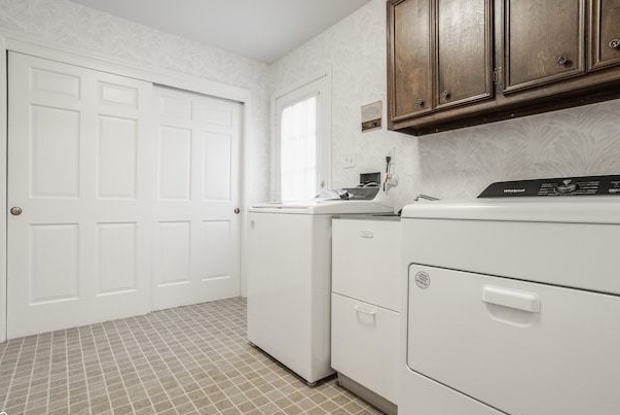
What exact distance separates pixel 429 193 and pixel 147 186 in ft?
7.47

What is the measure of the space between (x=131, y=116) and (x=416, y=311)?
2691 mm

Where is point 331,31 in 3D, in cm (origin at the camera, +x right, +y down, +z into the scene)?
(18, -146, 272)

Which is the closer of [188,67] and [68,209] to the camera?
[68,209]

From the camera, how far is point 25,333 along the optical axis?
7.51 feet

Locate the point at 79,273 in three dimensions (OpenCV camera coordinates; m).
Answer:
(-1.79, 0.51, 2.50)

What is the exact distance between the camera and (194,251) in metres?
3.09

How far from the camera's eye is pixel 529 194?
4.68ft

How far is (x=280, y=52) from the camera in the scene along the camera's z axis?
3.22 m

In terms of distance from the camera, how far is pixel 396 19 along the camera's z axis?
1.80m

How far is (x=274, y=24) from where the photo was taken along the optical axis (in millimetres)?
2725

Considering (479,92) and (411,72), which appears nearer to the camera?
(479,92)

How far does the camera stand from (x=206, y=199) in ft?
10.4

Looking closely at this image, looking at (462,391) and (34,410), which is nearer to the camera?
(462,391)

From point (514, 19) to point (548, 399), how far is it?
1.37 m

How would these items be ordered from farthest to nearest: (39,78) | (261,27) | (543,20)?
(261,27) → (39,78) → (543,20)

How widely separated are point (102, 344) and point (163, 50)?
7.89 feet

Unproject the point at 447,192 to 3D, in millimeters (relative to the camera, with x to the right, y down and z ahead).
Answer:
(804, -89, 1910)

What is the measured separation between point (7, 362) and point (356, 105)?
9.17 ft

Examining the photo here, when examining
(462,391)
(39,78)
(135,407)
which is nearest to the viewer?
(462,391)

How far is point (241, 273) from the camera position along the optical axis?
337 centimetres

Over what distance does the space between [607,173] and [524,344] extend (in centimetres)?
98

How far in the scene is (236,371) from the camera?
1.84m
